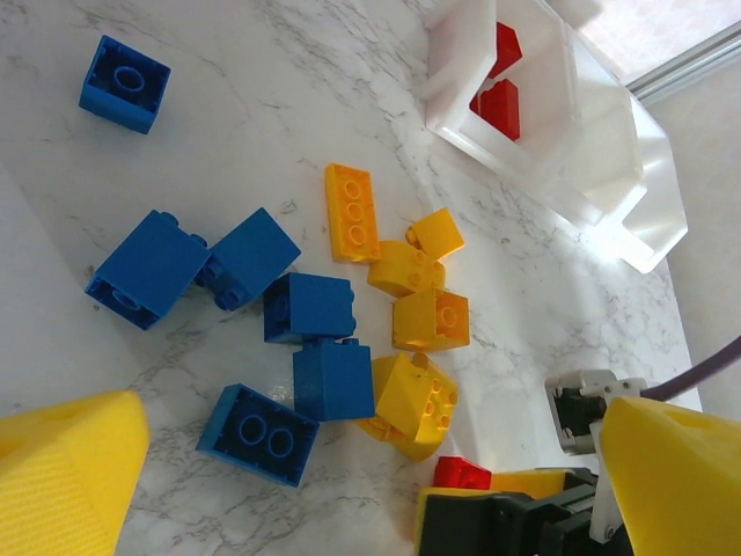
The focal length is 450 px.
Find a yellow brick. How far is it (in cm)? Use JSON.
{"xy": [435, 234], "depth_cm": 32.9}
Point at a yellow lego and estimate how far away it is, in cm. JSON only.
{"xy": [353, 231], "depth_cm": 29.8}
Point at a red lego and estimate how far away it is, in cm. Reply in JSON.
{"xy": [456, 472], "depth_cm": 28.1}
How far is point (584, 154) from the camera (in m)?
0.518
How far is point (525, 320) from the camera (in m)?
0.407
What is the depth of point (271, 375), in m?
0.245
